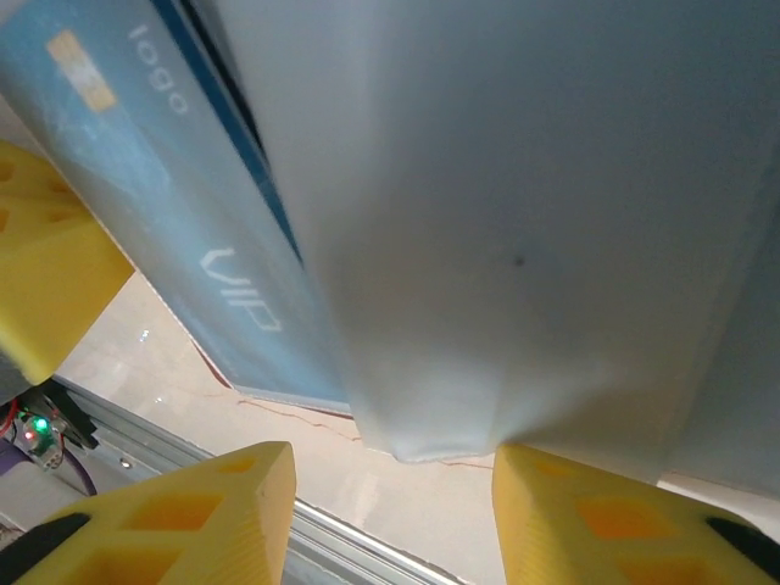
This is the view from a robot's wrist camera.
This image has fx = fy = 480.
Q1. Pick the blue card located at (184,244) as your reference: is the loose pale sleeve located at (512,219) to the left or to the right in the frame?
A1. right

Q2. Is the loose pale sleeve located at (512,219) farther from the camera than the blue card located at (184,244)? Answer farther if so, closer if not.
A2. closer

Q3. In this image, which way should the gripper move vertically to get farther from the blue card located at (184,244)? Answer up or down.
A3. down

